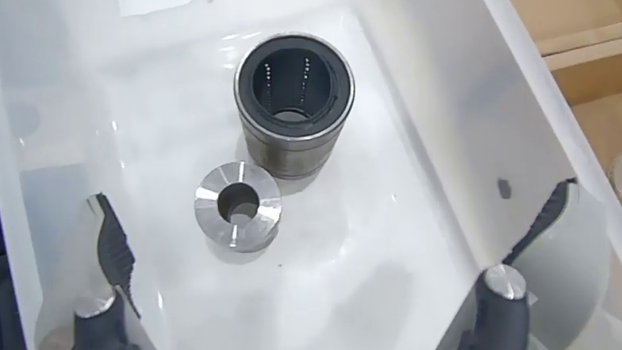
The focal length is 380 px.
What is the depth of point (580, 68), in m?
0.182
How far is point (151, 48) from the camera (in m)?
0.231
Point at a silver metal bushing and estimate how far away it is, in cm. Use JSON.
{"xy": [293, 83], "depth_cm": 19.7}
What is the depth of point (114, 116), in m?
0.225
